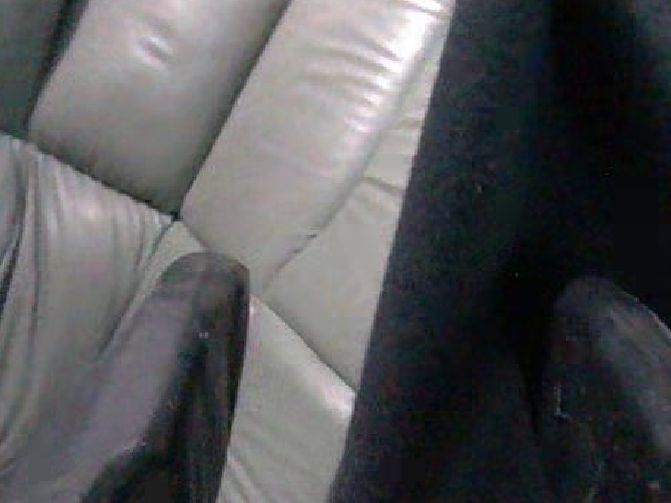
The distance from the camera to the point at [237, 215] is 73.2cm.
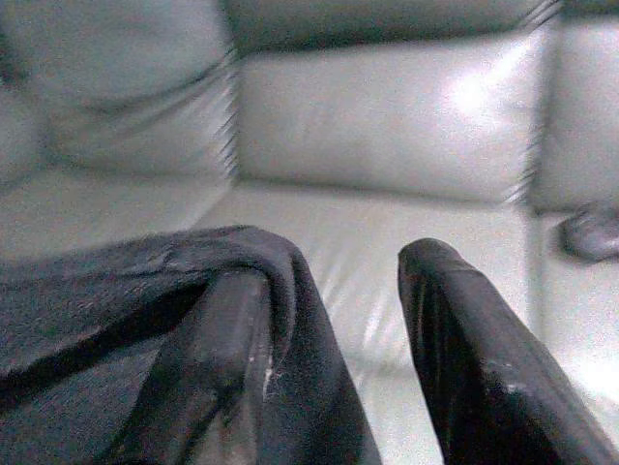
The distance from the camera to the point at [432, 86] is 60.2cm.
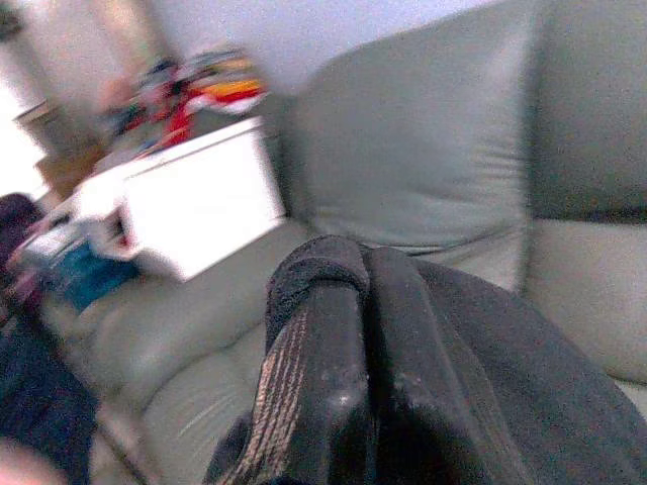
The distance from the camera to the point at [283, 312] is 7.5cm.
